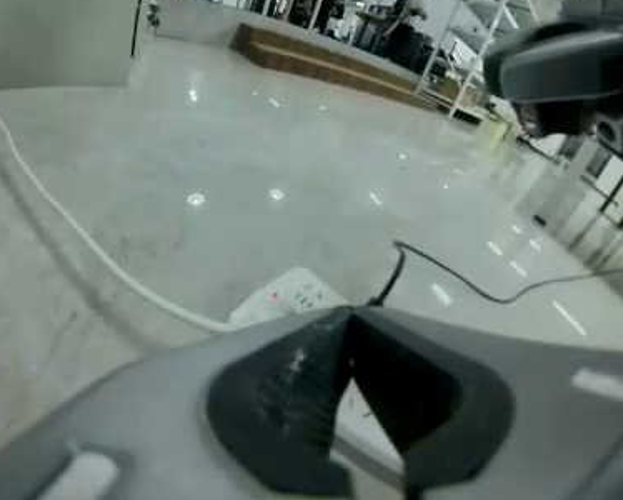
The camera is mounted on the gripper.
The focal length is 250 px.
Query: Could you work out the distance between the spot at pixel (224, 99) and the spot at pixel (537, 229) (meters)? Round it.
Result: ~0.98 m
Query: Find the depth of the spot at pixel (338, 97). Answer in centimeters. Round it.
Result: ~103 cm
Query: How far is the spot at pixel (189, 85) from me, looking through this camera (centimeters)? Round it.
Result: ~59 cm
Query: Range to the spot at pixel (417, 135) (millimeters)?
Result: ~922 mm
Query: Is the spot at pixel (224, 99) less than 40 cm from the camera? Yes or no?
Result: no
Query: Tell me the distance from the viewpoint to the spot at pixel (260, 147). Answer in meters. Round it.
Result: ~0.44 m
